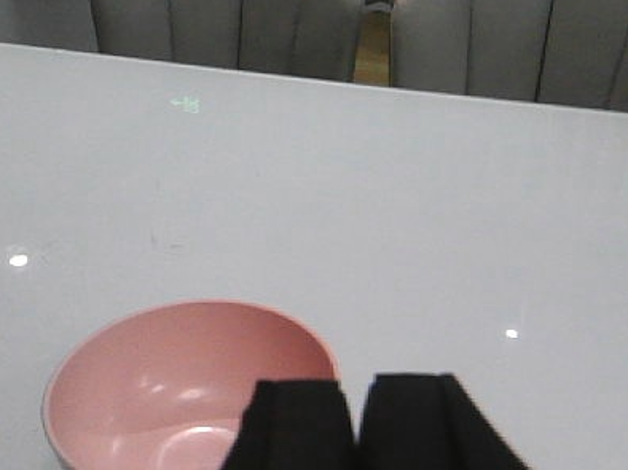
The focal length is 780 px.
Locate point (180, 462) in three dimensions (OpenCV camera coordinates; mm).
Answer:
(-65, 111, 390)

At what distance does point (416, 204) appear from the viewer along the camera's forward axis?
25.47 inches

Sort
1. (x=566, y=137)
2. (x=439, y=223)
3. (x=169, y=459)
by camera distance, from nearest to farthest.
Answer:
(x=169, y=459) → (x=439, y=223) → (x=566, y=137)

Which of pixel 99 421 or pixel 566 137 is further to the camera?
pixel 566 137

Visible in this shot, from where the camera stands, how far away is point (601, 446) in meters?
0.417

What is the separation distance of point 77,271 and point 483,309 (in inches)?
10.99

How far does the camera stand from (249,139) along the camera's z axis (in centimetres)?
75.5

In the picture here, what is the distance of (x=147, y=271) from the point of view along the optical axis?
1.813 ft

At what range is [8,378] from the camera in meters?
0.454

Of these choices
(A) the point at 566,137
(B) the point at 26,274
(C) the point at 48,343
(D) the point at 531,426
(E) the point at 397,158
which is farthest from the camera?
(A) the point at 566,137

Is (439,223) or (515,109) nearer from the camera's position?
(439,223)

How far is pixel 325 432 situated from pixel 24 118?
0.759 metres

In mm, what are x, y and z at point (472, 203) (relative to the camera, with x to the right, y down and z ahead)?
(133, -27, 651)

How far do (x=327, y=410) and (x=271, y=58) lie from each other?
1.339 metres

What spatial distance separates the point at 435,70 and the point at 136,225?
75.6 cm

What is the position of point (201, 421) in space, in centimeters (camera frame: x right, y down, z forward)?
(-5.8, 9.6, 40.9)

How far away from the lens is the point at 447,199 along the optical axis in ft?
2.153

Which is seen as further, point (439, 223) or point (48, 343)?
point (439, 223)

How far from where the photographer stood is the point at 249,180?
0.678m

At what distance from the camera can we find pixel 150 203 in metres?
0.641

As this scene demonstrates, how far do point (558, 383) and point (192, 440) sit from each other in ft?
0.700

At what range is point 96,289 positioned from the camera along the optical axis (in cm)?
53.3

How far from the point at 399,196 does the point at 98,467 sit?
1.178 ft
